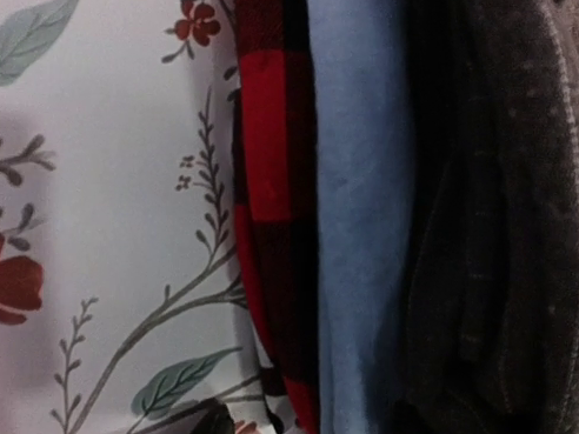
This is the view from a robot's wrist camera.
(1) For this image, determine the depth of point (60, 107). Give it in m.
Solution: approx. 0.07m
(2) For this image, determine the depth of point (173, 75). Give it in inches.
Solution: approx. 3in
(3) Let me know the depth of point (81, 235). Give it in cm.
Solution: approx. 7cm
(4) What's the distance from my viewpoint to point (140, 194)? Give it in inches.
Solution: approx. 3in
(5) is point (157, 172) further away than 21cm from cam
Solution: nope
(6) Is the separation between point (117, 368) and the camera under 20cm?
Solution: yep
